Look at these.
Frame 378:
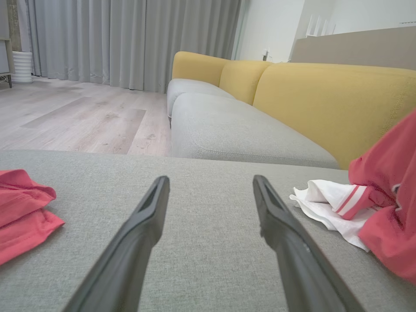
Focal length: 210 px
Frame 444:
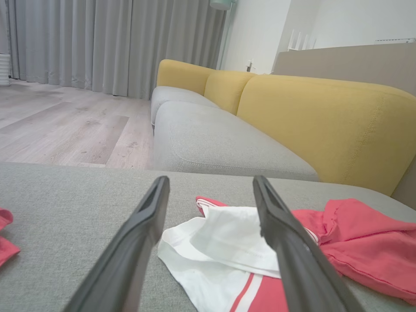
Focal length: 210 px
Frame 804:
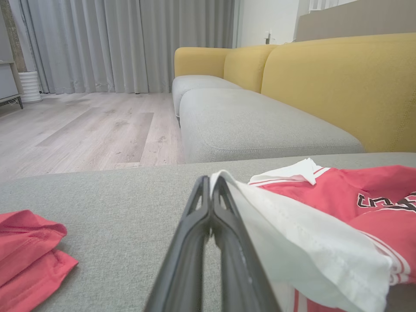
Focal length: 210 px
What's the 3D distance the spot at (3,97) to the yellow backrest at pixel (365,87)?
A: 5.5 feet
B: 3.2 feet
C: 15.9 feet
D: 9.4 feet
D
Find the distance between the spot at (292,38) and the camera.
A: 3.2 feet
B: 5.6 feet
B
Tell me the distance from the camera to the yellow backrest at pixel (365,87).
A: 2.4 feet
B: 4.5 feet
A
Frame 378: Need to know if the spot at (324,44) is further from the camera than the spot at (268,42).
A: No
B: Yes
A
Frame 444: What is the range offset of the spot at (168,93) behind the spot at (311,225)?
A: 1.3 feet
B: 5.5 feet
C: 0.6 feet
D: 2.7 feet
B
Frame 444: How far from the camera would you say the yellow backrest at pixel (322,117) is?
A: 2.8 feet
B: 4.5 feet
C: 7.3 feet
A
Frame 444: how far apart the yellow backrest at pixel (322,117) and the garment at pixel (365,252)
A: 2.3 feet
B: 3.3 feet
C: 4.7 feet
A
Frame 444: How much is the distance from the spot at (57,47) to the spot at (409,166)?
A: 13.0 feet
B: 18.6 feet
A
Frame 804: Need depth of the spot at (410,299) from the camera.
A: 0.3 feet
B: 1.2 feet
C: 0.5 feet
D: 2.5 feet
C
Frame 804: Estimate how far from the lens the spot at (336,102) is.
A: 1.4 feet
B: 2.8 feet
B
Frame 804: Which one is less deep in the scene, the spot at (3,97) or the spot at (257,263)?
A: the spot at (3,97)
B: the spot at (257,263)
B
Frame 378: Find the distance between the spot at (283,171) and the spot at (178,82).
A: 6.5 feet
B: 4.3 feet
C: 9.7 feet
A
